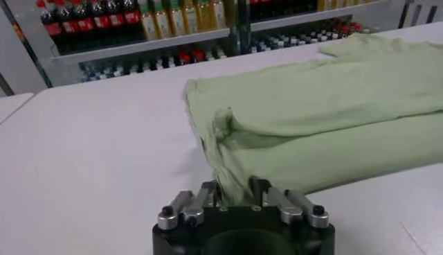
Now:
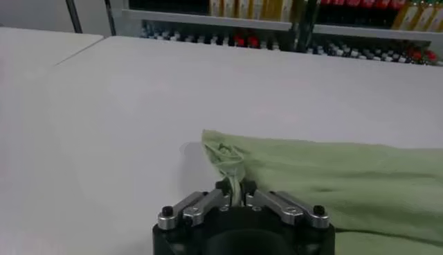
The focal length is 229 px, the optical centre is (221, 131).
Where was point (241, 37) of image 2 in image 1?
[185, 53]
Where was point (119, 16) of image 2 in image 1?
[50, 65]
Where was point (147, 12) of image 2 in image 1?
[81, 54]
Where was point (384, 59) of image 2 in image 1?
[320, 39]
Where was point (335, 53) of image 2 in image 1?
[277, 45]
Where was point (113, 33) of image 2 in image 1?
[49, 85]
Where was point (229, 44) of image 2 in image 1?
[176, 64]
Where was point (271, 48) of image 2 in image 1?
[217, 56]
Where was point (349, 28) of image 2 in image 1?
[282, 19]
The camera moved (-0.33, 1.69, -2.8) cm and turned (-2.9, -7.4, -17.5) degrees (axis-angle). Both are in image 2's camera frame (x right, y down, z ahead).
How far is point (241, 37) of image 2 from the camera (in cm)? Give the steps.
Same point in image 1: (185, 53)
Lens distortion: small
Corrected for the turn = (185, 53) rotated by (2.9, 7.4, 17.5) degrees = (241, 38)
Disparity in y = 38 - 37 = 1 px, too small to triangulate
Depth by eye ≈ 136.9 cm
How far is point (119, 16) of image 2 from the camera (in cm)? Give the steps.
Same point in image 1: (50, 65)
Lens distortion: small
Corrected for the turn = (50, 65) rotated by (2.9, 7.4, 17.5) degrees = (116, 16)
Disparity in x = 116 - 119 = -3 px, too small to triangulate
Depth by eye ≈ 121.5 cm
